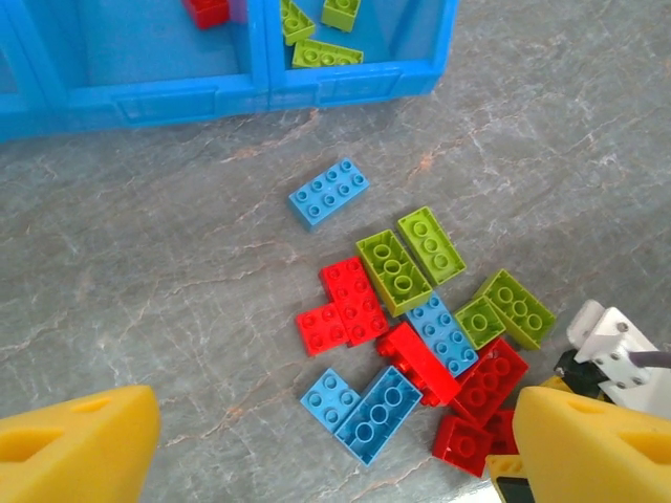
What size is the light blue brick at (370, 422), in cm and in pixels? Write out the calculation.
Actual size ≈ 6.3 cm
Edge pixels: (350, 449), (405, 378)
Size in the image = √((405 - 350)² + (449 - 378)²) = 90 px
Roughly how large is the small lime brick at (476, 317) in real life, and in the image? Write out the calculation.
Actual size ≈ 3.3 cm
Edge pixels: (468, 304), (491, 339)
Size in the image = √((491 - 468)² + (339 - 304)²) = 42 px
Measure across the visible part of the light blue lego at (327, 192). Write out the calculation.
Actual size ≈ 3.2 cm
Edge pixels: (316, 177), (339, 208)
Size in the image = √((339 - 316)² + (208 - 177)²) = 39 px
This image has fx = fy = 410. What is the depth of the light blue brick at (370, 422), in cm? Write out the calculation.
Distance = focal length · actual size / size in the image = 410 · 6.3 / 90 = 28.7 cm
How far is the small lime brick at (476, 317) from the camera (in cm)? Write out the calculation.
Distance = focal length · actual size / size in the image = 410 · 3.3 / 42 = 32.2 cm
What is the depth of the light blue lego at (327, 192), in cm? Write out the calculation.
Distance = focal length · actual size / size in the image = 410 · 3.2 / 39 = 33.6 cm
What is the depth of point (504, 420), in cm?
30.4
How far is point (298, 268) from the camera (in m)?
0.335
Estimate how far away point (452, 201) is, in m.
0.380
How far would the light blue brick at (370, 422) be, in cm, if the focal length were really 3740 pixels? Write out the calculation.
Distance = focal length · actual size / size in the image = 3740 · 6.3 / 90 = 261.8 cm
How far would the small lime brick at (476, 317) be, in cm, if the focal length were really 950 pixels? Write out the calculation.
Distance = focal length · actual size / size in the image = 950 · 3.3 / 42 = 74.6 cm
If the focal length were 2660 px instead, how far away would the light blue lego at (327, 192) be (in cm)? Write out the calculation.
Distance = focal length · actual size / size in the image = 2660 · 3.2 / 39 = 218.3 cm
